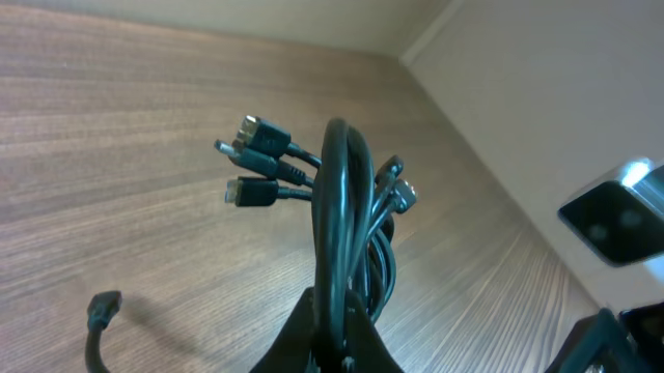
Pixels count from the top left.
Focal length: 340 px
The actual distance between point (203, 340) and point (628, 355) is close to 26.0 cm.
The distance between the lens and point (203, 340) is 25.0 cm.
The depth of point (304, 32) is 59.4 cm.
Depth-wise, of point (37, 55) and point (628, 355), the nearer is point (628, 355).
Between point (396, 227) and point (110, 89), the object deeper in the scene is point (396, 227).
